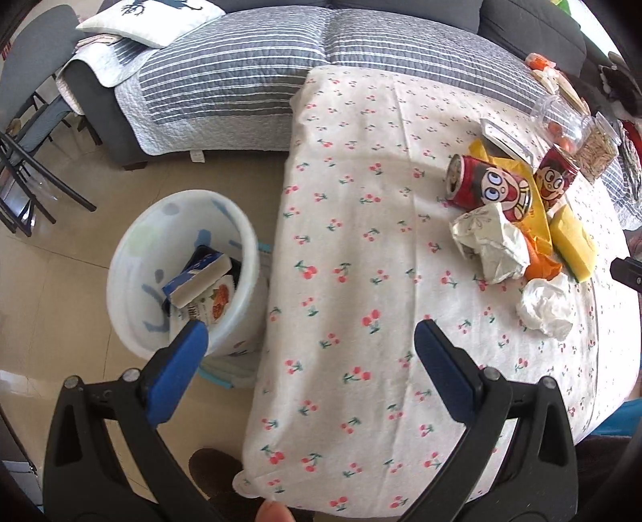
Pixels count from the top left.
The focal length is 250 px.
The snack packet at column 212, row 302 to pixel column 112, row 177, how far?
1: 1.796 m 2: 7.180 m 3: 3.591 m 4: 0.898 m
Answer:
4
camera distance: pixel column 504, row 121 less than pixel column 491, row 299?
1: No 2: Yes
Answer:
1
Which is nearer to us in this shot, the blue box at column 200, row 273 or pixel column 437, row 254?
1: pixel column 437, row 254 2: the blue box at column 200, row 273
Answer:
1
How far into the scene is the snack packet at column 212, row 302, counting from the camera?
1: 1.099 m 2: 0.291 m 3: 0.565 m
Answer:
2
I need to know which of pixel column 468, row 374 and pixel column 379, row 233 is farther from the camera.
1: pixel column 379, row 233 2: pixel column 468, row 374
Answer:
1
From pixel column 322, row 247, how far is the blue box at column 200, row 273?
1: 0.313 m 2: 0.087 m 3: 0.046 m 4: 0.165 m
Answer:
4
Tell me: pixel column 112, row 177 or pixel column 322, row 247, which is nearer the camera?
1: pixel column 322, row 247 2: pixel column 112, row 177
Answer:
1
